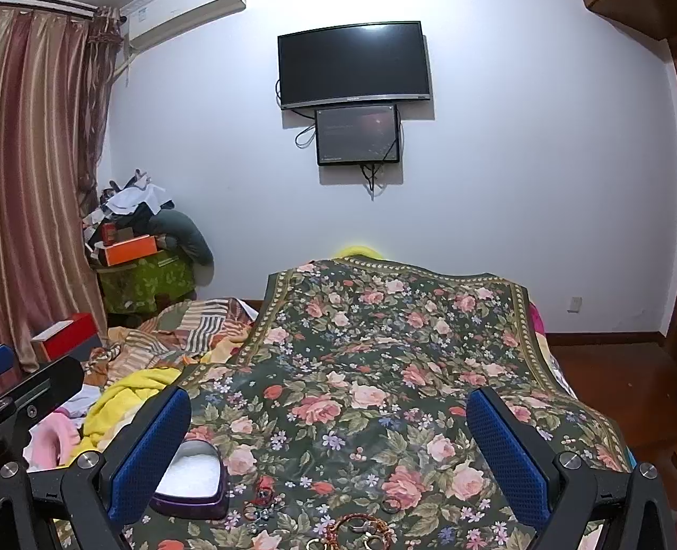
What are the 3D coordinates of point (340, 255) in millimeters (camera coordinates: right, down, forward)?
(11, -103, 1715)

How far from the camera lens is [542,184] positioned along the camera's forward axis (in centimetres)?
140.4

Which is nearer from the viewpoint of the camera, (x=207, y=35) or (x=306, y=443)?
(x=306, y=443)

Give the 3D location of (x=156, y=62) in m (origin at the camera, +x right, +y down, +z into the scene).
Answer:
(-1.184, -1.451, 1.596)

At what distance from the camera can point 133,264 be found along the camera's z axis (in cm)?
145.5

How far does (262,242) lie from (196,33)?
1.46m

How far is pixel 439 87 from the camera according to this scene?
4.525 ft

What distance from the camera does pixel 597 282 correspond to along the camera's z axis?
146.0 cm

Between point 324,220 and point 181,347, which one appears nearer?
point 181,347

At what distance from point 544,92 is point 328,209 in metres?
1.35

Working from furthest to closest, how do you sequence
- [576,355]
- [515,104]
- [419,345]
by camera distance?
[576,355] → [515,104] → [419,345]

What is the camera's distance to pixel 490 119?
1.37m

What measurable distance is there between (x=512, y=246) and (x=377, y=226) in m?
0.72

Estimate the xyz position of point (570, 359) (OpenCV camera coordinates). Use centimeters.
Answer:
(131.1, 44.4, 145.5)

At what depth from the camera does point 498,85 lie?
1308mm

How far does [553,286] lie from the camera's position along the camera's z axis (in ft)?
5.03

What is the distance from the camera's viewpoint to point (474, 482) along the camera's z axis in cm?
26.3

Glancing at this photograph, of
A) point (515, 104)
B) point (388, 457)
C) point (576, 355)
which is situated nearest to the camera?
point (388, 457)

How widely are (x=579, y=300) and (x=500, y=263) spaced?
58.1 centimetres

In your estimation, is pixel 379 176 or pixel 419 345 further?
pixel 379 176

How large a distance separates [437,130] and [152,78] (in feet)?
5.95

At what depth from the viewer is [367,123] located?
1.44 metres

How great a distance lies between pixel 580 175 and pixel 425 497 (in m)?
1.77
